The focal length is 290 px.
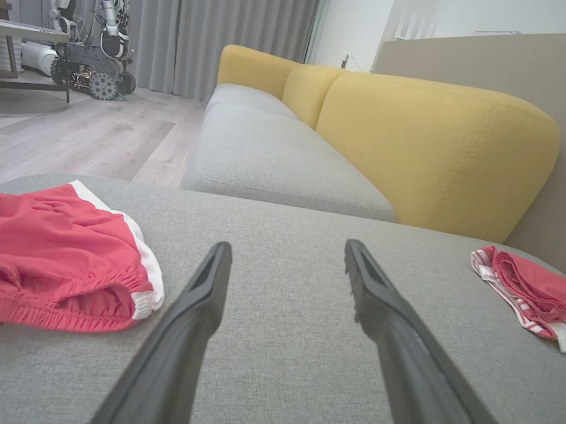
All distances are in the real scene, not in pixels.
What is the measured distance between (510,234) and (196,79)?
137.05 inches

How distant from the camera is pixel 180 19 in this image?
10.276ft

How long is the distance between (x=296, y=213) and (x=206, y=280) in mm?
401

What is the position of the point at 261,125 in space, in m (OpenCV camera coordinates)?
(-0.083, -0.332, 1.130)

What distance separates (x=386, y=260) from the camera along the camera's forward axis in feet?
1.34

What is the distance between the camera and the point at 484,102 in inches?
26.98

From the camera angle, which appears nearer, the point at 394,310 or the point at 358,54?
the point at 394,310

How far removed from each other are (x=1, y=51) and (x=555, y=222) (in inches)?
142.89

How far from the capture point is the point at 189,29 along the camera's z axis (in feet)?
10.46

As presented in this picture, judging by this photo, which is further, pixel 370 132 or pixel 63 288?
pixel 370 132

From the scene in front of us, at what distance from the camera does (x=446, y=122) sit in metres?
0.75

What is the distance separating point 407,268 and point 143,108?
2.65 metres

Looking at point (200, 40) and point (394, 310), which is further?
point (200, 40)

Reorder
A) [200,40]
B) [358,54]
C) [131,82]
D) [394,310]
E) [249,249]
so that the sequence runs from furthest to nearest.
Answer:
[200,40]
[131,82]
[358,54]
[249,249]
[394,310]

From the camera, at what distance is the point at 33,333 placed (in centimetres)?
20.3

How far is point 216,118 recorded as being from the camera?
46.77 inches

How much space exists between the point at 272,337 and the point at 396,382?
0.20 metres

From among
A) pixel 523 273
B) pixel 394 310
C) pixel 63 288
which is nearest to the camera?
pixel 394 310

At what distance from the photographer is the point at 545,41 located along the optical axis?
2.700ft

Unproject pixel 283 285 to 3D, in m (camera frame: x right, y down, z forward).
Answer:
(0.001, 0.080, 0.309)

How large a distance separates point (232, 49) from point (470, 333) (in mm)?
2892

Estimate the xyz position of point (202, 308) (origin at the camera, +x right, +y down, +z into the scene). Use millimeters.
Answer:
(-21, 26, 76)

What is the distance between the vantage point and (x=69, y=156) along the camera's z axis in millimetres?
1315
